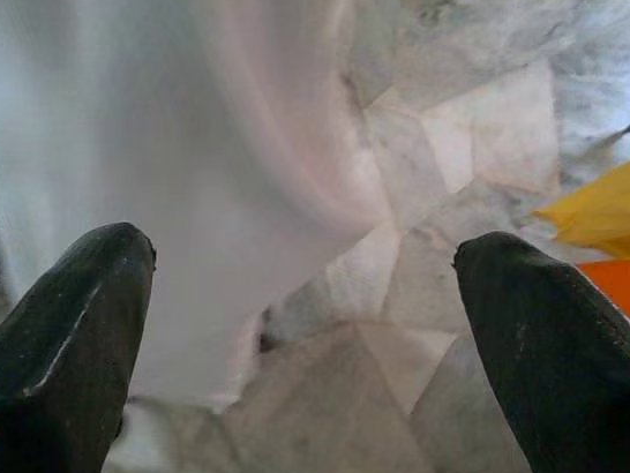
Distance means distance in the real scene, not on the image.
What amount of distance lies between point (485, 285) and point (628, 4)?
4.812ft

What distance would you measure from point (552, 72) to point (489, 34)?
0.17 meters

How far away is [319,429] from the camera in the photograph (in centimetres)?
72.1

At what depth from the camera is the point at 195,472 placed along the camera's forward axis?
0.65 metres

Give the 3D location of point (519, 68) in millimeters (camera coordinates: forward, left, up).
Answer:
(1027, -443, 363)

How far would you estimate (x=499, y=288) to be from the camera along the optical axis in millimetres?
85

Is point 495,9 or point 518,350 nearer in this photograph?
point 518,350

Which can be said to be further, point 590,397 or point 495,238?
point 495,238

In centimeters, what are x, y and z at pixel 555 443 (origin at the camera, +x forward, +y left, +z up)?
(6.9, -3.5, -3.0)

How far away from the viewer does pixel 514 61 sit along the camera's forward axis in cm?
102.7

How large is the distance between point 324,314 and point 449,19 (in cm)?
69.1

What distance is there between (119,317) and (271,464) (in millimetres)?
691

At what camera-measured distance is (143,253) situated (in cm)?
9.5

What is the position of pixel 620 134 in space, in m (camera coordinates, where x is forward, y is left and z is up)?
(1.070, -0.684, 0.229)

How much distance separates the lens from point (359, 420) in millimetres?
745

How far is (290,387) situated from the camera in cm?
71.9

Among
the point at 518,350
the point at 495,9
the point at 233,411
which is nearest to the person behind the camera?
the point at 518,350

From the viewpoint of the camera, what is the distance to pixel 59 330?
6.1 cm

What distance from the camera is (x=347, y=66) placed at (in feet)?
2.94

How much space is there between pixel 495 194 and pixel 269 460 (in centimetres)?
63.5

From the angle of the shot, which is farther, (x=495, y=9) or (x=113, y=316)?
(x=495, y=9)

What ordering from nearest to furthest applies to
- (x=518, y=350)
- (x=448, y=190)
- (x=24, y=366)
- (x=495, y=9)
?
(x=24, y=366), (x=518, y=350), (x=448, y=190), (x=495, y=9)

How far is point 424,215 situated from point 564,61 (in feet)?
1.82
